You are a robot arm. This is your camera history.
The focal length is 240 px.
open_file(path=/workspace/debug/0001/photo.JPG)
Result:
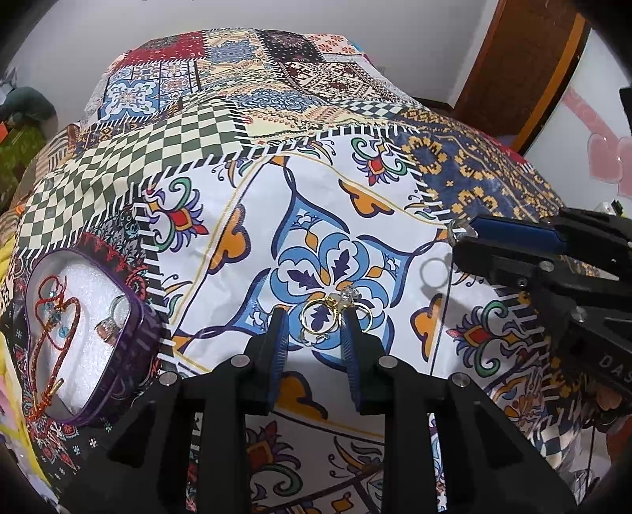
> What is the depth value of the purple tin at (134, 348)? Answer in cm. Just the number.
8.4
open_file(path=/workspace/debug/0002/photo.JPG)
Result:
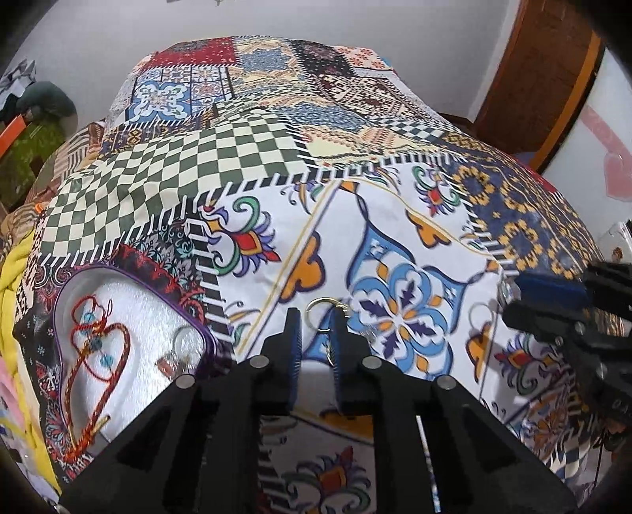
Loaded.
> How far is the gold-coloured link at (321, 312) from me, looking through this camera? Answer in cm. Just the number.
12.9
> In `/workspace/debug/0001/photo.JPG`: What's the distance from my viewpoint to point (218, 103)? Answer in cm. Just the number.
19.1
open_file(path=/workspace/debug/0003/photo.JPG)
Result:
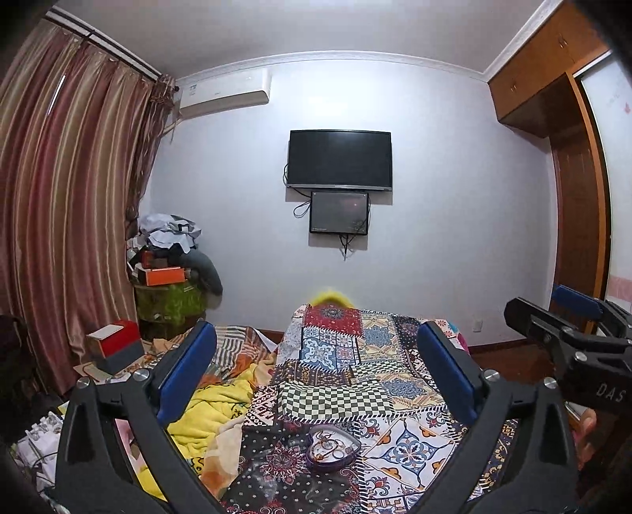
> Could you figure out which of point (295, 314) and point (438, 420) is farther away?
point (295, 314)
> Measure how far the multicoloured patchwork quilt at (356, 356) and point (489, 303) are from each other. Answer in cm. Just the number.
153.1
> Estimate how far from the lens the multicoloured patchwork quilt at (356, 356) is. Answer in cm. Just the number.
80.8
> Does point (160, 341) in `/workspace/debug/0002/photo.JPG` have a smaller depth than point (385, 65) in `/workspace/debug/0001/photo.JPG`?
yep
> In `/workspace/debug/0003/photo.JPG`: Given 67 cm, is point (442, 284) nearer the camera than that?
nope
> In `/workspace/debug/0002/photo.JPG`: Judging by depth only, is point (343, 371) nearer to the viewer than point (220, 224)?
yep
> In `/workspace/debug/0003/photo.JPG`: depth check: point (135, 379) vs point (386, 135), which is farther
point (386, 135)
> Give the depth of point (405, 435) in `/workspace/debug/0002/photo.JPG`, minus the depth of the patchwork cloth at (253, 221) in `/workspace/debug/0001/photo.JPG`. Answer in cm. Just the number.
-8.7
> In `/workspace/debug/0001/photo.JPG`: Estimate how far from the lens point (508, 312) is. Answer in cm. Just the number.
11.2
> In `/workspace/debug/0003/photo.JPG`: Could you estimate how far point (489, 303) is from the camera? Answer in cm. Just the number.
162.1
